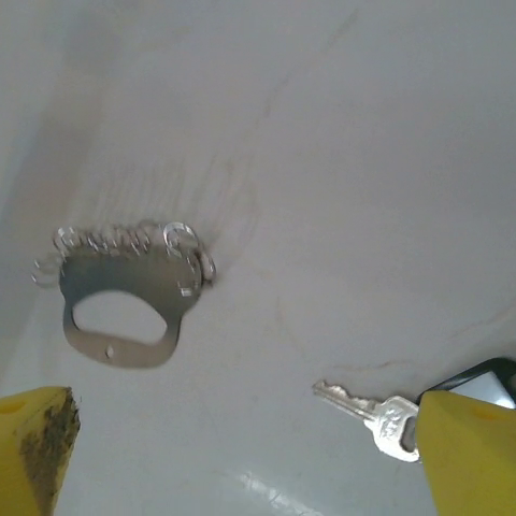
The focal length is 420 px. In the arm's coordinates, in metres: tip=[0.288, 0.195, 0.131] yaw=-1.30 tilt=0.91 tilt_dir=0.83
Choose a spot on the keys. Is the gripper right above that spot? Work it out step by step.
Keys: pixel (383, 417)
Where the gripper would land: (391, 392)
Gap right in the picture: about -0.004 m
Gap up in the picture: about -0.010 m
Picture right, in the arm's axes = (cos(yaw), sin(yaw)) = (cos(-1.30), sin(-1.30)) = (0.267, -0.964)
Picture up, in the arm's axes = (-sin(yaw), cos(yaw)) = (0.964, 0.267)
Move = gap right * picture right + gap up * picture up = -0.004 * (0.267, -0.964) + (-0.010) * (0.964, 0.267) = (-0.011, 0.001) m
Goal = tip + move = (0.288, 0.195) + (-0.011, 0.001) = (0.277, 0.196) m
Distance to move = sqrt((-0.011)^2 + 0.001^2) = 0.011 m
Lined up (within 0.02 m)? 0.011 < 0.02, so yes
